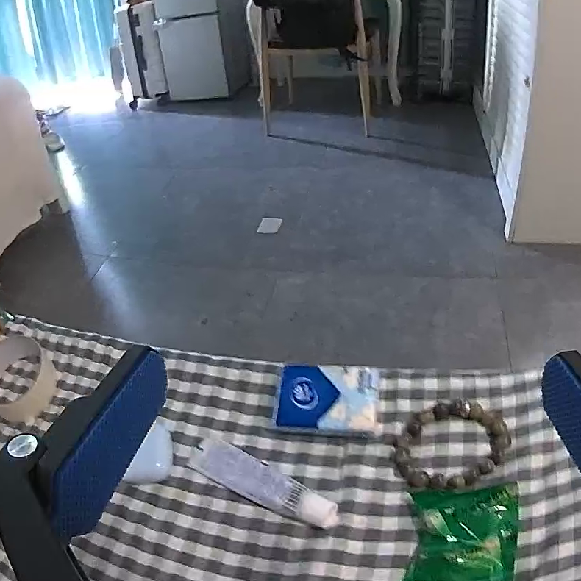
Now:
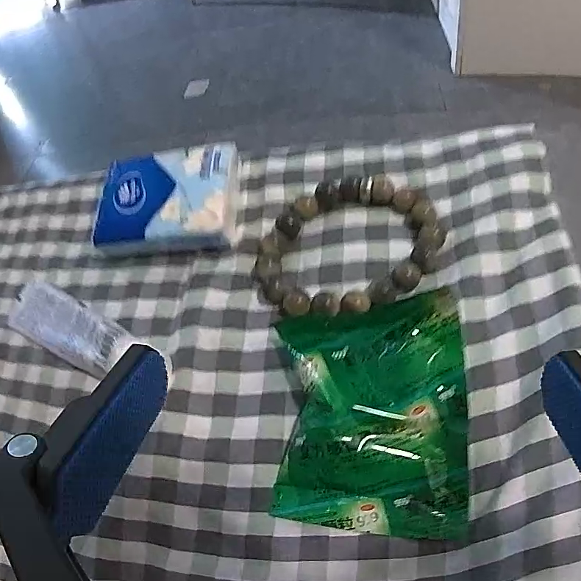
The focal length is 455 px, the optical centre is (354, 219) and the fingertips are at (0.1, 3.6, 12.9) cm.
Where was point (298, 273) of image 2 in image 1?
[420, 459]
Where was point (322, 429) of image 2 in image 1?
[436, 550]
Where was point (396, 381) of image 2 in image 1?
[480, 527]
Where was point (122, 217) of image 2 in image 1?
[299, 410]
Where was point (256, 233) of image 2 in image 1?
[392, 431]
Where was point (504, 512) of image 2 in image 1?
out of view
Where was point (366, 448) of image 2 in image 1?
[459, 560]
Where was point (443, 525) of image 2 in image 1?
out of view
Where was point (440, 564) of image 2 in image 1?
out of view
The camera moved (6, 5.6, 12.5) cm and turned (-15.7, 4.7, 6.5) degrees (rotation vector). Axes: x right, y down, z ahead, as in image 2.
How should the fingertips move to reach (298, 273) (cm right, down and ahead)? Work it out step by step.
Same point in image 1: (420, 459)
Lens distortion: too large to triangulate
Estimated depth ≈ 19.6 cm
Right of the camera = (x - centre x) * depth / focal length = (298 - 354) * 19.6 / 455 = -2.4 cm
Down from the camera = (y - centre y) * depth / focal length = (273 - 219) * 19.6 / 455 = 2.3 cm
Offset = (right, down, depth) - fingertips = (-2.4, 2.3, 19.6) - (0.1, 3.6, 12.9) = (-2.5, -1.3, 6.7) cm
Would the fingertips close on that exact spot? no
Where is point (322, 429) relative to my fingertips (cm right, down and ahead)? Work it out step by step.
Same point in image 1: (436, 550)
Lens distortion: too large to triangulate
Estimated depth ≈ 13.9 cm
Right of the camera ≈ -1.1 cm
Down from the camera ≈ 7.0 cm
Offset = (right, down, depth) - fingertips = (-1.1, 7.0, 13.9) - (0.1, 3.6, 12.9) = (-1.2, 3.4, 1.0) cm
Would the fingertips close on that exact spot? no
